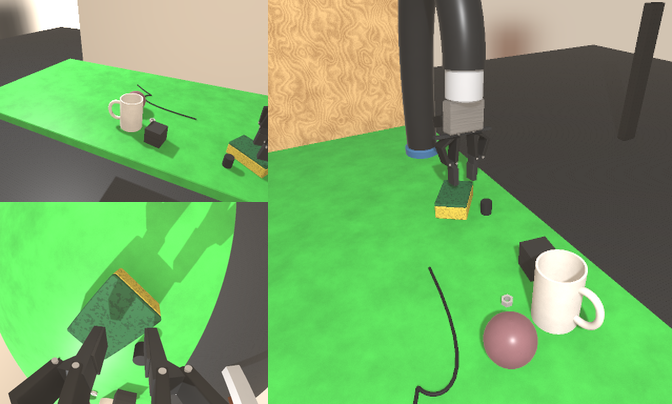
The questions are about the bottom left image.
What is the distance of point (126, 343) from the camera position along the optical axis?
0.450ft

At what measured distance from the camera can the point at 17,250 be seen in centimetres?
14.0

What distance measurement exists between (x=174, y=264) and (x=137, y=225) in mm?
57

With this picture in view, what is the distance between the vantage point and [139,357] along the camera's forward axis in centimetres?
15.5

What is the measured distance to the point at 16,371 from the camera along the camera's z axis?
0.437 meters

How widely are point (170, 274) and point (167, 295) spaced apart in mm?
25

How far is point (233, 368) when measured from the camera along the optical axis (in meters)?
1.181

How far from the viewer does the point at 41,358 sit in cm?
25.7

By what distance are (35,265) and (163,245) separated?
18.0cm

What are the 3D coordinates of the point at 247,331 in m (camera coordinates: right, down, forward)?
(1.200, 0.337, 0.989)

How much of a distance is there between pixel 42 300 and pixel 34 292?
21 mm

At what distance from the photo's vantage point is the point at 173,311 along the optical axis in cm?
15.3

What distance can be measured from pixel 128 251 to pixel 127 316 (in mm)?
66

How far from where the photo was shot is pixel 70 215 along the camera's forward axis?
114 mm

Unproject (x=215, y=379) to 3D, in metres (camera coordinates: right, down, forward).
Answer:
(1.152, 1.140, 1.383)

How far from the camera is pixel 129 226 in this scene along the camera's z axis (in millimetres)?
116

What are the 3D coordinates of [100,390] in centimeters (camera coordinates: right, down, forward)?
(-8.5, 22.4, 27.2)
